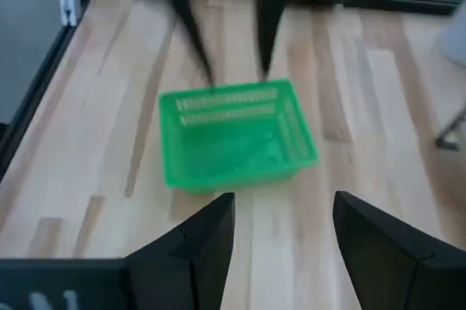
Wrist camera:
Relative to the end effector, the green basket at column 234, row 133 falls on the left.
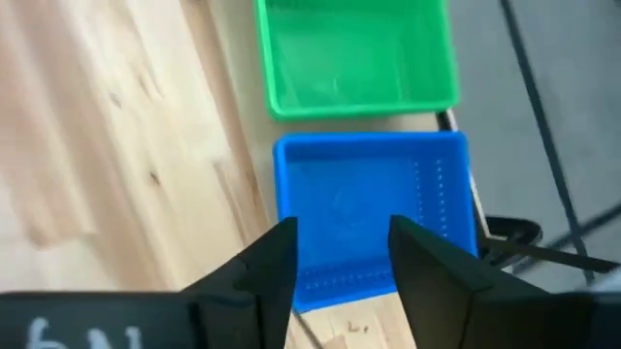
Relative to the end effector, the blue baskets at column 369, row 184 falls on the right.
